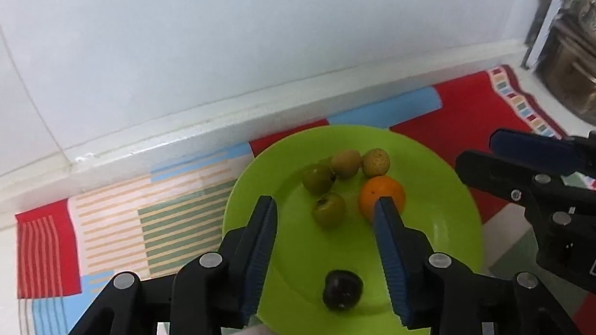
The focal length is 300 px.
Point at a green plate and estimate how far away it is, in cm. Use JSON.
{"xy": [441, 207], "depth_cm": 25.4}
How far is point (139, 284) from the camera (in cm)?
6.6
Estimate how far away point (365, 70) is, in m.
0.328
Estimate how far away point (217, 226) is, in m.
0.236
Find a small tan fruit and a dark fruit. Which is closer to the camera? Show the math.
Small tan fruit: at (346, 163), depth: about 26.9 cm
Dark fruit: at (343, 287), depth: about 18.4 cm
Comparison: 18.4 < 26.9
Answer: dark fruit
